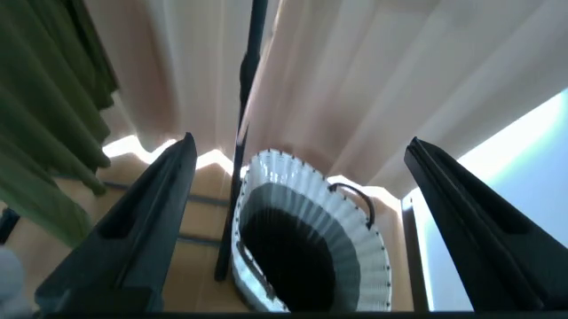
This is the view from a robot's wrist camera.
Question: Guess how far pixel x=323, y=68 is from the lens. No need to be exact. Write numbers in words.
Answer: Seven hundred fourteen millimetres

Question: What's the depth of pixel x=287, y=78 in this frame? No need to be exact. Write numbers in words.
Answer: Seven hundred forty-eight millimetres

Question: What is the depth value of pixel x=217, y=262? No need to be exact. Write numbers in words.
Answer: Nine hundred eighty-four millimetres

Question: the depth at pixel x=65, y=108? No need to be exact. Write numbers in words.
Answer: Five hundred thirty-five millimetres

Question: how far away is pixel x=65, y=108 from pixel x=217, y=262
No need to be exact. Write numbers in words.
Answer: Six hundred fifty-eight millimetres

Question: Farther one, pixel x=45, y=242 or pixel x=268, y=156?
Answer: Pixel x=45, y=242

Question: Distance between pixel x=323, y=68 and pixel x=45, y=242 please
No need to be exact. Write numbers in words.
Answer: One thousand four millimetres

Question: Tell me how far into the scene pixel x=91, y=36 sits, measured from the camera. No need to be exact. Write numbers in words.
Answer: Six hundred thirty-five millimetres

